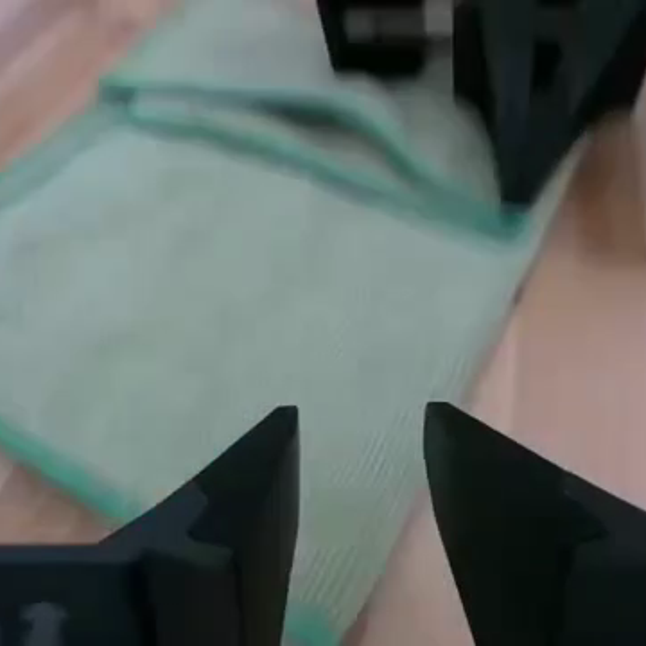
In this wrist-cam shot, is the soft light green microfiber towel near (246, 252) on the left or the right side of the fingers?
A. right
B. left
B
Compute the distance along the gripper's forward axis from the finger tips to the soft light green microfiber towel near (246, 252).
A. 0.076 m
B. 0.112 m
B
